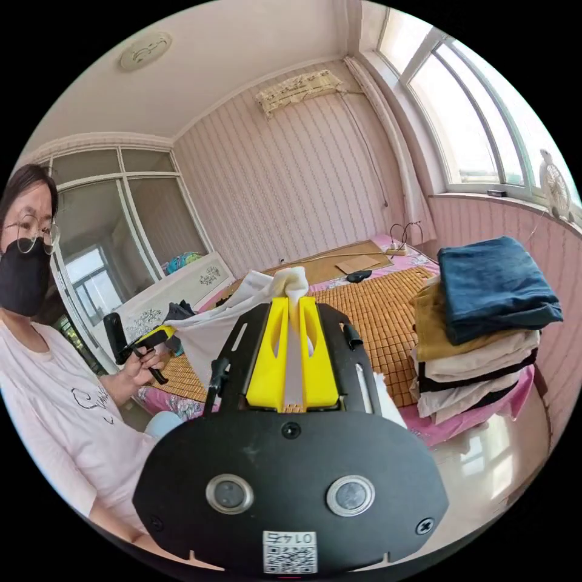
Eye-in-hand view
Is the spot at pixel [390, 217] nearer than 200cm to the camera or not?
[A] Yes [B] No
A
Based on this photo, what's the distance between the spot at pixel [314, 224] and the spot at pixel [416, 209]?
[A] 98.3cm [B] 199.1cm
A
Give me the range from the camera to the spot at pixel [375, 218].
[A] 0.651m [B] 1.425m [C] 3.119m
B
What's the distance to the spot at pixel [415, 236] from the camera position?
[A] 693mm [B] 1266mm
B
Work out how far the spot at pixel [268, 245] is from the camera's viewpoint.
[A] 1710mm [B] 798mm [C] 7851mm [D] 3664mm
A
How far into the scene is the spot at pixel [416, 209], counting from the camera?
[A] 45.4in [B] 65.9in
A
